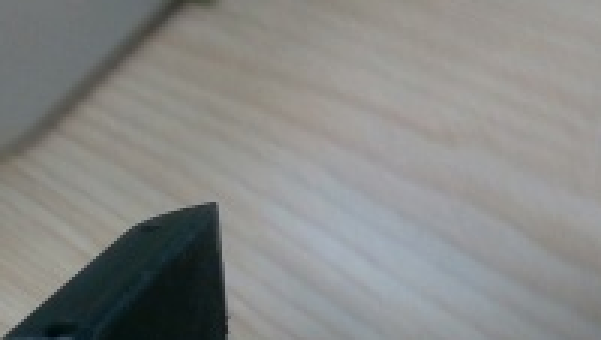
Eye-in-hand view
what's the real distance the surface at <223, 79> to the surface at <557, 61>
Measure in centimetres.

10.2 cm

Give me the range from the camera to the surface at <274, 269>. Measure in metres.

0.166 m

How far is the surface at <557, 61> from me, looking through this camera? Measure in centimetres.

19.3 cm

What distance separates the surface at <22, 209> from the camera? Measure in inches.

7.5 in

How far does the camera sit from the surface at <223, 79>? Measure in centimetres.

20.8 cm

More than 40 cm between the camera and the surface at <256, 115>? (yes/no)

No

